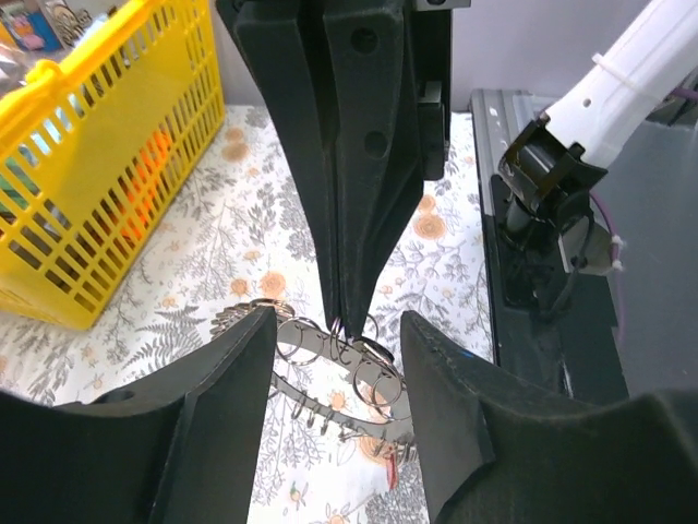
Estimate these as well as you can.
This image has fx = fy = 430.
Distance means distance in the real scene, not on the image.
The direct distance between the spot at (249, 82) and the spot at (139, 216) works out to 32.1 centimeters.
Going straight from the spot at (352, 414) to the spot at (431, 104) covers 31.7 centimeters.
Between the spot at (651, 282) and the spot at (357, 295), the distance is 45.6 centimeters.
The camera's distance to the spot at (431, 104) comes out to 16.1 centimeters.
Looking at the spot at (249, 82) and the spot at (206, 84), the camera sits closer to the spot at (206, 84).
